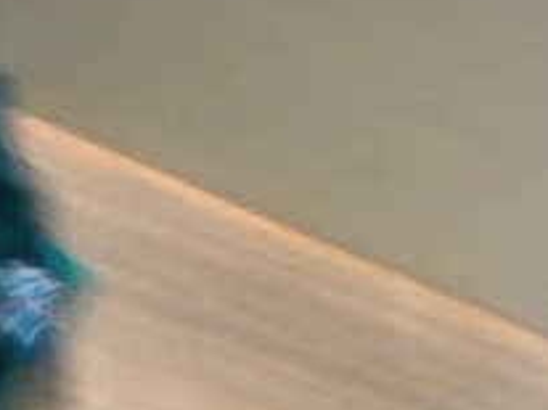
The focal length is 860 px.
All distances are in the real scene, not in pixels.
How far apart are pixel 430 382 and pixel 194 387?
0.522 feet

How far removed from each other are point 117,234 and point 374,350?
17.8 centimetres

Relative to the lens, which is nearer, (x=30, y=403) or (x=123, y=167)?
(x=30, y=403)

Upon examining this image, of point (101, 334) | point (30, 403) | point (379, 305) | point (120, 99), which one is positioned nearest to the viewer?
point (30, 403)

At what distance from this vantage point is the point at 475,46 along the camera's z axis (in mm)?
444

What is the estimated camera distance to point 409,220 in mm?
551

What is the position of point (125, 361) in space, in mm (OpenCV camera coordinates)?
(-85, 90, 481)

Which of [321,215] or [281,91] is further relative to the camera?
[321,215]

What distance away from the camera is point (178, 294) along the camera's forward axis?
520 millimetres

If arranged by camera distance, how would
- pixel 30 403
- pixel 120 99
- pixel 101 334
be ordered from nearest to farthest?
1. pixel 30 403
2. pixel 101 334
3. pixel 120 99

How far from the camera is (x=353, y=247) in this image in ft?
1.906

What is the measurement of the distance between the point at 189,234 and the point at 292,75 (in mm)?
128

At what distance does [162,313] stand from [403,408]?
6.34 inches

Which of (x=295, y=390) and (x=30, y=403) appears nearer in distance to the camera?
(x=30, y=403)

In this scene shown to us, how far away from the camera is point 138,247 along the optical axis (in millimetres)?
530

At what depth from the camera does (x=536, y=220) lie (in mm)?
527

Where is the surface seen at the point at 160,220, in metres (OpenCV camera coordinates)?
(-0.073, 0.011, 0.547)

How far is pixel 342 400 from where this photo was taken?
0.519m

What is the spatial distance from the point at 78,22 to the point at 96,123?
0.076 meters

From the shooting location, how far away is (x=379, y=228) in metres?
0.561

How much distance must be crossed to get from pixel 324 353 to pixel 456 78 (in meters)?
0.183

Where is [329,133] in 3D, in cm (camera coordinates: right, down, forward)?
(3.1, -4.0, 50.9)

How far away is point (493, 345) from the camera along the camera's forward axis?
58.7 cm
